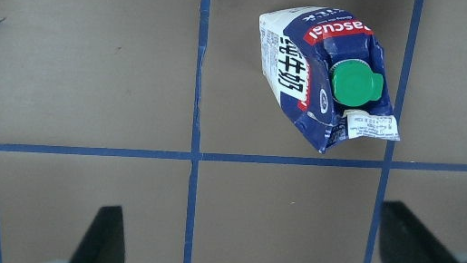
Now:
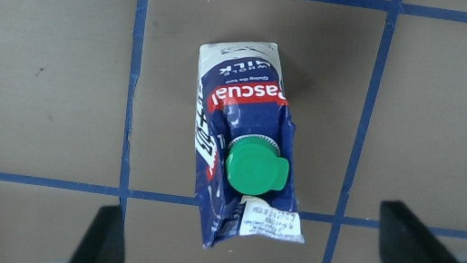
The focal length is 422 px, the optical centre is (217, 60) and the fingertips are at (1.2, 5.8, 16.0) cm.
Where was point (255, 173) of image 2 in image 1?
[356, 87]
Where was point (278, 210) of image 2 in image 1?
[377, 117]
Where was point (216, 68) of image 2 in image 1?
[298, 19]
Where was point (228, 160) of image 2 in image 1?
[333, 79]
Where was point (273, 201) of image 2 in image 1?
[371, 110]
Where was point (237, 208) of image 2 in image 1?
[340, 120]
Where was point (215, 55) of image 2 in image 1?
[285, 15]
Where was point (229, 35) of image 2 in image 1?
[285, 4]
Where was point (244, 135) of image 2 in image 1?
[342, 60]
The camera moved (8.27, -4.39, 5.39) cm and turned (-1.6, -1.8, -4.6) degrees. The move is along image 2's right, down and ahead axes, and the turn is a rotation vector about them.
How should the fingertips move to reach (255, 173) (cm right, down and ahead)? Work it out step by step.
Same point in image 1: (356, 87)
Lens distortion: small
Corrected for the turn = (356, 87) rotated by (1.6, 1.8, 4.6) degrees = (368, 87)
Parallax in x = 368 - 255 = 113 px
Pixels from centre = 368 - 217 = 151 px
Depth = (focal length × move right - pixels from centre × move ahead) / parallax = (422 × 8.27 - 151 × 5.39) / 113 = (3489.94 - 813.89) / 113 = 2676.05 / 113 = 23.7 cm
Right of the camera = (x - centre x) × depth / focal length = (255 - 217) × 23.7 / 422 = 2.1 cm
Down from the camera = (y - centre y) × depth / focal length = (173 - 60) × 23.7 / 422 = 6.3 cm
From the fingertips = (right, down, depth) - fingertips = (2.1, 6.3, 23.7) - (1.2, 5.8, 16.0) = (0.9, 0.5, 7.7) cm
Would closing now pinch that exact spot? no
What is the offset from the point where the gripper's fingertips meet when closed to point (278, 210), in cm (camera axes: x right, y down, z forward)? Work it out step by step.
Same point in image 1: (377, 117)
Lens distortion: small
Corrected for the turn = (377, 117) rotated by (1.6, 1.8, 4.6) degrees = (387, 119)
Parallax in x = 387 - 278 = 109 px
Pixels from centre = 387 - 217 = 170 px
Depth = (focal length × move right - pixels from centre × move ahead) / parallax = (422 × 8.27 - 170 × 5.39) / 109 = (3489.94 - 916.3) / 109 = 2573.64 / 109 = 23.6 cm
Right of the camera = (x - centre x) × depth / focal length = (278 - 217) × 23.6 / 422 = 3.4 cm
Down from the camera = (y - centre y) × depth / focal length = (210 - 60) × 23.6 / 422 = 8.4 cm
From the fingertips = (right, down, depth) - fingertips = (3.4, 8.4, 23.6) - (1.2, 5.8, 16.0) = (2.2, 2.6, 7.6) cm
Would closing now pinch that exact spot? no
